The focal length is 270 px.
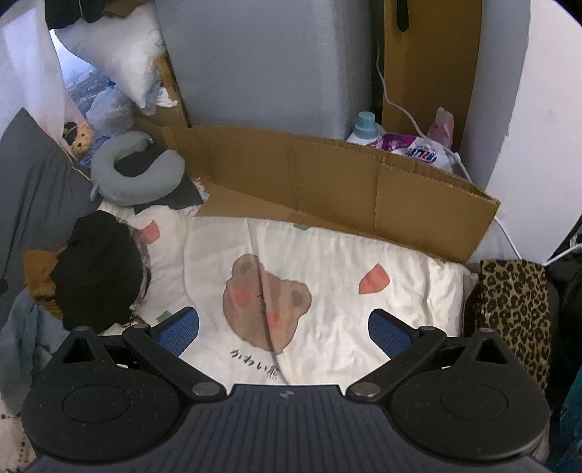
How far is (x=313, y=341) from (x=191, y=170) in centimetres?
65.5

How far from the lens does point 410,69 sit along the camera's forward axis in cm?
53.4

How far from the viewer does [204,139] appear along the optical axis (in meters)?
0.685

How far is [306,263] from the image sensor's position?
0.584 meters

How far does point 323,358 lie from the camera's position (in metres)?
0.456

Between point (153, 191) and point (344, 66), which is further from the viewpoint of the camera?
point (153, 191)

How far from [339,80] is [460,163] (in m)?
0.290

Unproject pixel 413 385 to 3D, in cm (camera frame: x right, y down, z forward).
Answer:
(3.2, 3.5, 5.6)

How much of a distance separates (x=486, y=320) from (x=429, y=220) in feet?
0.740

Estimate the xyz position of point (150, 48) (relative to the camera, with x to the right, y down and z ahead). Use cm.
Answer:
(-35.8, -51.8, 49.2)

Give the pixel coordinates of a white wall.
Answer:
[538, 109]

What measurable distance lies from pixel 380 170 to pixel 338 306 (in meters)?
0.272

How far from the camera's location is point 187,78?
57.6 centimetres

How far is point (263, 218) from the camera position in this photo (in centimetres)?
71.0

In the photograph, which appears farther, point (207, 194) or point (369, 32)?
point (207, 194)

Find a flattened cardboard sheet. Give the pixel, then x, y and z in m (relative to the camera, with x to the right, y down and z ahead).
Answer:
[346,182], at (0.122, -0.136, 0.545)

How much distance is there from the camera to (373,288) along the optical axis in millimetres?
526

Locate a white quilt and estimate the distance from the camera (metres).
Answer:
(327, 255), 0.592 metres

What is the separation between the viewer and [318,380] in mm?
432

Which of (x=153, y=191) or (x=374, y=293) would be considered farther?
(x=153, y=191)
